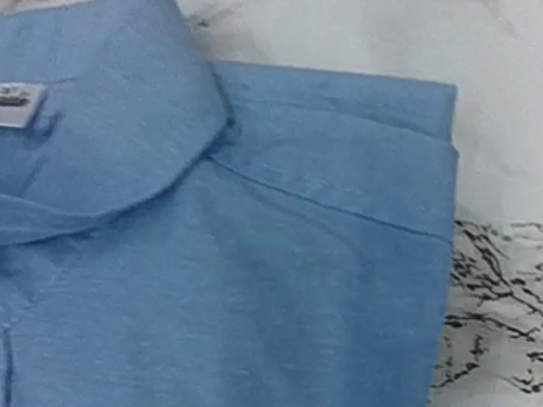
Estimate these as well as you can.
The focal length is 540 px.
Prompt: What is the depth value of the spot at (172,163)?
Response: 5.5 inches.

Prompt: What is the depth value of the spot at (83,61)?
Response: 6.0 inches.

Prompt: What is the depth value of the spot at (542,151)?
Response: 6.0 inches.

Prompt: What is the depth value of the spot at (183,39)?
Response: 5.9 inches.

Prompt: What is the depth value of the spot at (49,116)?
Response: 6.0 inches.

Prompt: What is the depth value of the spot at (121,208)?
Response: 5.4 inches.

